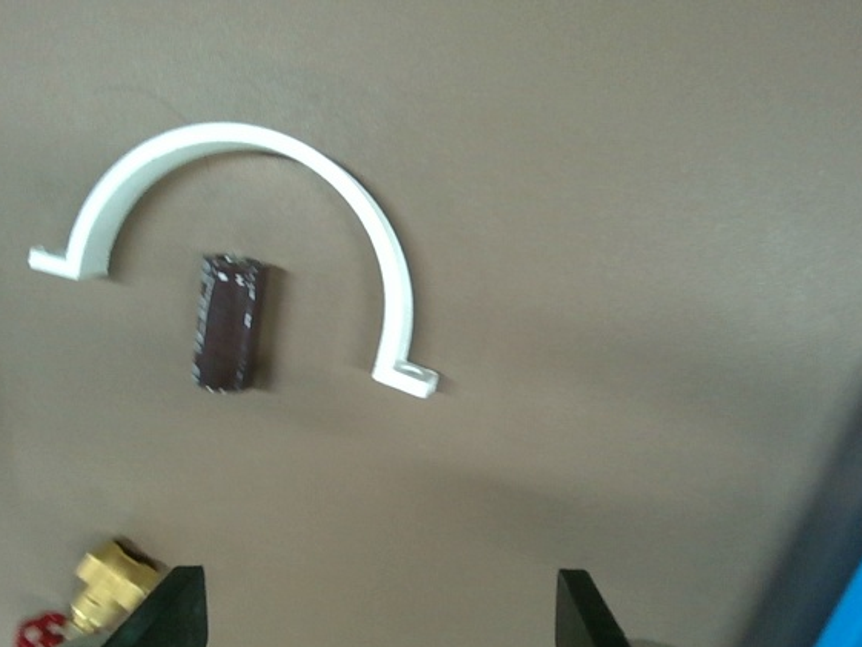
Query: Please identify whether the white clamp or the dark brown electrolytic capacitor is closer to the gripper's fingertips.
Result: The dark brown electrolytic capacitor
Query: In the picture, does the path from the brass fitting to the dark brown electrolytic capacitor go down or up?
Result: Up
Query: Quick one: left or right to line the gripper up with the brass fitting?
Result: Left
Query: Suppose the gripper extends 90mm forward. Do the fingertips end up short of the point level with the brass fitting? Answer yes or no.
Result: Yes
